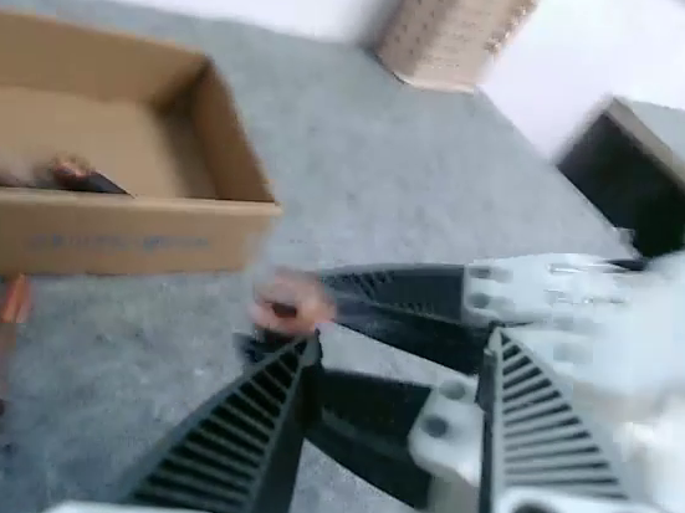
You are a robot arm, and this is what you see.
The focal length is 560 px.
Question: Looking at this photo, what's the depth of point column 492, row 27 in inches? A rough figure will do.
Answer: 26 in

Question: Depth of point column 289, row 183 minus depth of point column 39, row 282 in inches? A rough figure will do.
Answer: 6 in

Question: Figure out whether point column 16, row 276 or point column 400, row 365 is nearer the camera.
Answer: point column 16, row 276

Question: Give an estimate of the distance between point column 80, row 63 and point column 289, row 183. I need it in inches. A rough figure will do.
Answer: 6 in

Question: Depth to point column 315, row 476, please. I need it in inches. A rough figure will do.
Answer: 10 in

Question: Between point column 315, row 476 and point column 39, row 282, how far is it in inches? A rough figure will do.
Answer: 6 in

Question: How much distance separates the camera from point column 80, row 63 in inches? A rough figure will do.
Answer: 14 in

